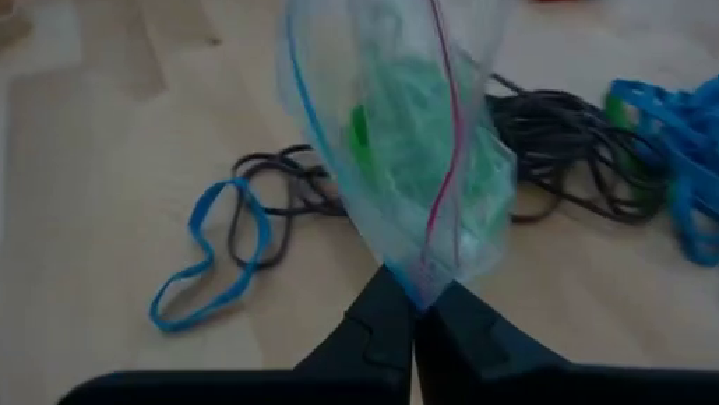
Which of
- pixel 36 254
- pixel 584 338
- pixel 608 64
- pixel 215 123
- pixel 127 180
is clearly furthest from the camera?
pixel 608 64

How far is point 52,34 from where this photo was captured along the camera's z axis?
1.011 ft

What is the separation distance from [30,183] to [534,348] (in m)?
0.243

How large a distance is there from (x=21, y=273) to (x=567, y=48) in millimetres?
338

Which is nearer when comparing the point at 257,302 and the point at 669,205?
the point at 257,302

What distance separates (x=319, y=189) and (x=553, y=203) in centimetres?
11.2

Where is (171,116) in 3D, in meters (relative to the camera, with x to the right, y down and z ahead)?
(-0.105, -0.048, 0.253)

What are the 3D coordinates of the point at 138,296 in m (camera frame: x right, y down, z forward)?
(-0.088, 0.037, 0.180)

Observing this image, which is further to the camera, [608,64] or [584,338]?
[608,64]

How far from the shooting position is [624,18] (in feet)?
1.120

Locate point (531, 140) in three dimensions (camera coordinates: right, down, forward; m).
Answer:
(0.086, -0.031, 0.225)

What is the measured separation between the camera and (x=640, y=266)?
0.635ft

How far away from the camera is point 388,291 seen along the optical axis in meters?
0.084

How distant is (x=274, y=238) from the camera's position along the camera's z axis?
0.656 ft

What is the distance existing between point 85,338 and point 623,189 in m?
0.244

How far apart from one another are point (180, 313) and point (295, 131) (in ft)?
0.372

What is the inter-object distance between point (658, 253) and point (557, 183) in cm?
5.2

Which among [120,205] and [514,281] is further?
[120,205]

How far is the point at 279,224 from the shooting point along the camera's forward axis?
0.205m

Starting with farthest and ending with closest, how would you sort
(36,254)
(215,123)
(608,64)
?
1. (608,64)
2. (215,123)
3. (36,254)

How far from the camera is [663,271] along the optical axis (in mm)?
192

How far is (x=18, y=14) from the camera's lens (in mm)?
307

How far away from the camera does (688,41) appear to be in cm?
32.1
